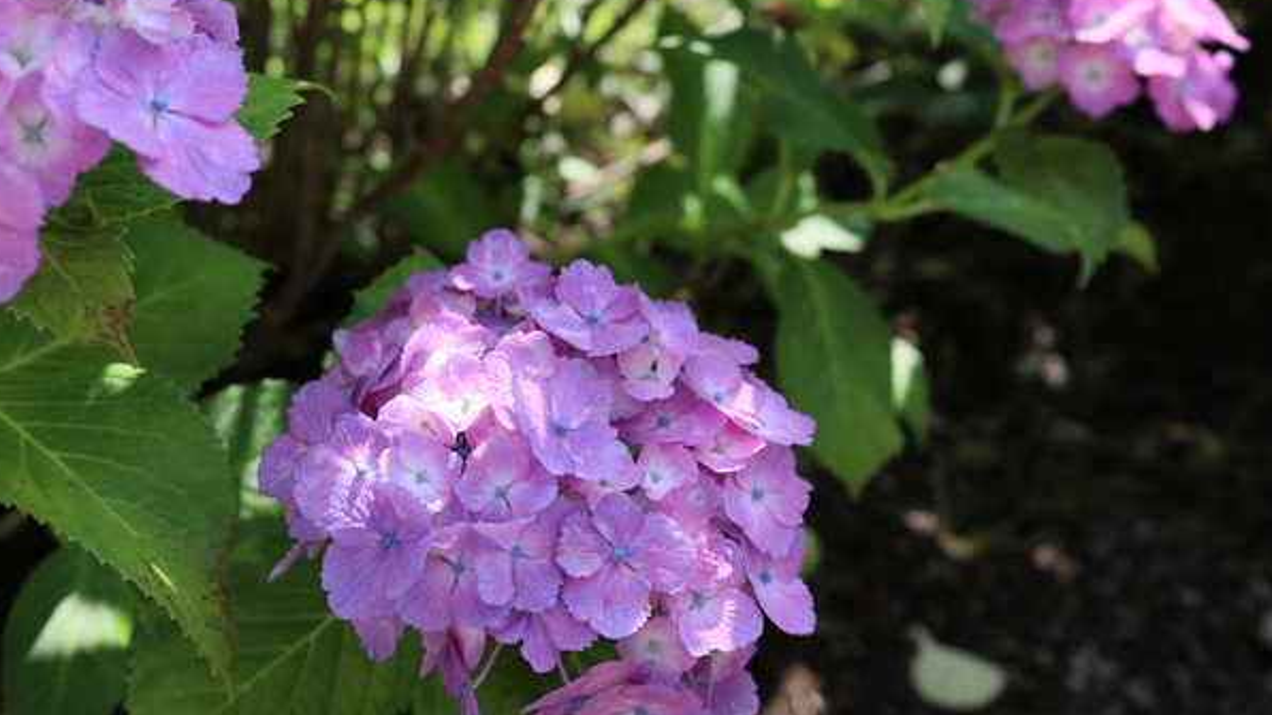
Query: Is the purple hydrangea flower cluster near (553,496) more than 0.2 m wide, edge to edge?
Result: No.
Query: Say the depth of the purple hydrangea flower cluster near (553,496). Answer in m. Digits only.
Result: 0.421
